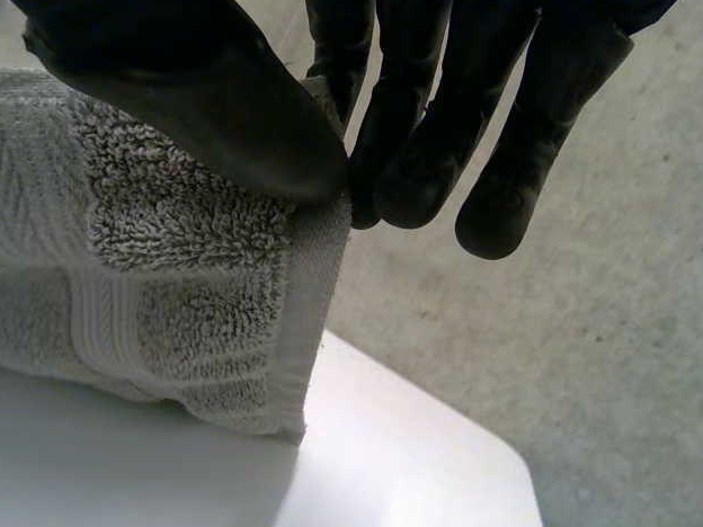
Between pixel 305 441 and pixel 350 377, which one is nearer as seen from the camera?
pixel 305 441

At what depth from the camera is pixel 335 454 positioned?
454 mm

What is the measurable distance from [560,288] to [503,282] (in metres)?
0.08

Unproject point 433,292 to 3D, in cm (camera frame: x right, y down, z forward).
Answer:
(12.7, 4.5, 69.1)

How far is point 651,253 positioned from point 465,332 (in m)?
0.28

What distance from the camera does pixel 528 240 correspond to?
25.52 inches

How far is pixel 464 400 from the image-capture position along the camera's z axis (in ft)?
2.29

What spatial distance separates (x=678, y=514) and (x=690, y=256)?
374 millimetres

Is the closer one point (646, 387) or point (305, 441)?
point (305, 441)

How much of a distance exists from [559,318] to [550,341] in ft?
0.12

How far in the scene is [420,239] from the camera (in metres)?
0.69

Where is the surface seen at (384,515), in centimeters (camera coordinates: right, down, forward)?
(3.0, 23.0, 40.3)

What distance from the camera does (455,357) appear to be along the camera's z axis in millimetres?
695

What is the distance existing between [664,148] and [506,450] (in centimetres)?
48.0

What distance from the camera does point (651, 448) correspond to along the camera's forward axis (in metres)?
0.64

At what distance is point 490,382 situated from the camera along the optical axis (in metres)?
0.69

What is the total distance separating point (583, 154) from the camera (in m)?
0.62

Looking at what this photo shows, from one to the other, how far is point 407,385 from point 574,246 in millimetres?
322

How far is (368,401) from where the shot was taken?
0.59m

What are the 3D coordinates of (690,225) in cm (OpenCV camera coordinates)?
(45.8, -5.1, 59.6)

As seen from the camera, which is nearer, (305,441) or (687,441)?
(305,441)
